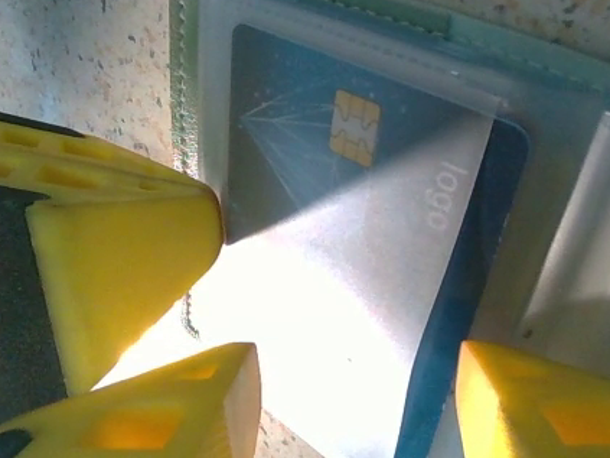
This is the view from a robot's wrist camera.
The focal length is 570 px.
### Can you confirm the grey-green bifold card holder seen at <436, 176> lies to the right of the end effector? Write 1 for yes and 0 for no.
1

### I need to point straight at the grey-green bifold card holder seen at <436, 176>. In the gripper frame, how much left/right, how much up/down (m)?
right 0.012 meters; up 0.032 meters

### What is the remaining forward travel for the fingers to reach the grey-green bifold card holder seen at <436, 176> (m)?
0.007 meters

